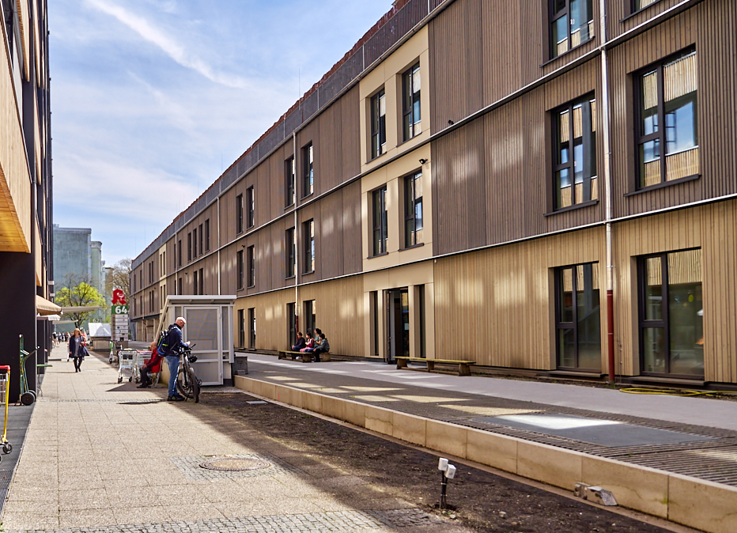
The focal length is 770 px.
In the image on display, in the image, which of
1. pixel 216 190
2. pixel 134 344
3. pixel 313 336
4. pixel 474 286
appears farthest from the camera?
pixel 216 190

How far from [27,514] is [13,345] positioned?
1010cm

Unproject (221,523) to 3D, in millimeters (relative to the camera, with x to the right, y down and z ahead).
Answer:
(-1084, 1895, 5700)

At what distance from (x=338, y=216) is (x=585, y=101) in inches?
602

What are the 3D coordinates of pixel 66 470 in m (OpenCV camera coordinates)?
(-3.09, 2.10, 7.91)

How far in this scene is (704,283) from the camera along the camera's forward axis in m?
13.1

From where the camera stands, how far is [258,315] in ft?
137

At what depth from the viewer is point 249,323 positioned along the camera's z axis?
43.9 metres

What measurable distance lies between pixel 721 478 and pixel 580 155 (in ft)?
38.1

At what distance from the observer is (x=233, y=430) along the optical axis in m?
11.2

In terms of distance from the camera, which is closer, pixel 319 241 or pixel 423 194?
pixel 423 194

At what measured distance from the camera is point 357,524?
5.64 m

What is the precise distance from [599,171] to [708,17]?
143 inches

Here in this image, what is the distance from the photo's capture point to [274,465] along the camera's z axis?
814 cm

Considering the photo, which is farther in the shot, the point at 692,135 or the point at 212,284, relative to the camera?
the point at 212,284

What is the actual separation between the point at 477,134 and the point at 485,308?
4.60 m

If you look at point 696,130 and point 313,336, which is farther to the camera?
point 313,336

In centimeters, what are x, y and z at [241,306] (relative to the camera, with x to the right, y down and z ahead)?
(-746, 234, 4526)

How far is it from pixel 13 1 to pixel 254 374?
37.5ft

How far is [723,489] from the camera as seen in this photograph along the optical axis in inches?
214

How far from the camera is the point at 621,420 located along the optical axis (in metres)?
9.57

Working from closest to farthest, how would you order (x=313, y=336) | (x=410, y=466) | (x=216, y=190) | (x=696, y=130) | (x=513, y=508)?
(x=513, y=508)
(x=410, y=466)
(x=696, y=130)
(x=313, y=336)
(x=216, y=190)

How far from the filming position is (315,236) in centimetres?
3315
